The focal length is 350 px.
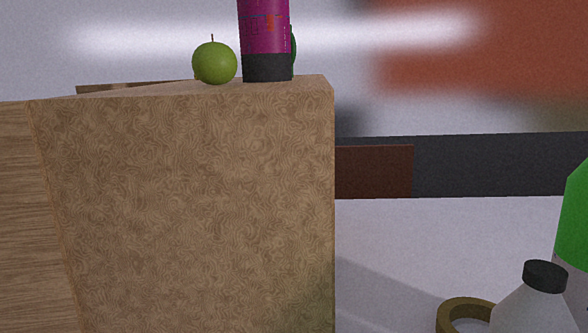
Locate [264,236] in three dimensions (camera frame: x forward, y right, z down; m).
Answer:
(0.353, -0.030, 0.071)

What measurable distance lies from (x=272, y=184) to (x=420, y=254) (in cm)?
44.1

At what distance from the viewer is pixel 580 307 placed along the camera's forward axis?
339 millimetres

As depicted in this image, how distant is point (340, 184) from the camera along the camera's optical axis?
246.0cm

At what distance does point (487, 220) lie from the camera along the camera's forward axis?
787mm

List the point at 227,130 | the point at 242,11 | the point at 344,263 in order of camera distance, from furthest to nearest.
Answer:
the point at 344,263, the point at 242,11, the point at 227,130

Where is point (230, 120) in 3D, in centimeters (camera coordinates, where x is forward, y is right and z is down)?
(32.1, -5.9, -4.3)

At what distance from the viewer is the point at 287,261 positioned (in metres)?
0.360

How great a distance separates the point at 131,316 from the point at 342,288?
1.043 feet

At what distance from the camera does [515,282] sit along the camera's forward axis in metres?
0.566

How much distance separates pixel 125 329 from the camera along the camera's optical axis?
397mm

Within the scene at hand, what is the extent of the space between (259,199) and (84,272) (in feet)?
0.704

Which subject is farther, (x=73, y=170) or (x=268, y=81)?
(x=268, y=81)

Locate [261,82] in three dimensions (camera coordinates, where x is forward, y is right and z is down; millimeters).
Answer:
(501, -47, -122)

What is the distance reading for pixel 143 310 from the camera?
388 millimetres

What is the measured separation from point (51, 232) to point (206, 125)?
19.9 cm

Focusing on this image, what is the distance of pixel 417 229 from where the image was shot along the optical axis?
2.484ft

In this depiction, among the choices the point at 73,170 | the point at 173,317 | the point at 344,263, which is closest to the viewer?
the point at 73,170

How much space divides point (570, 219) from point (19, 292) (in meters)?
0.568

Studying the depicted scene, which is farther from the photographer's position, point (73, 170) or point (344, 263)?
point (344, 263)

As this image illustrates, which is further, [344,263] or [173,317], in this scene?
[344,263]

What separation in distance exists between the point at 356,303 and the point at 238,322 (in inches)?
8.57

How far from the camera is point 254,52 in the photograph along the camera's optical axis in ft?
1.614
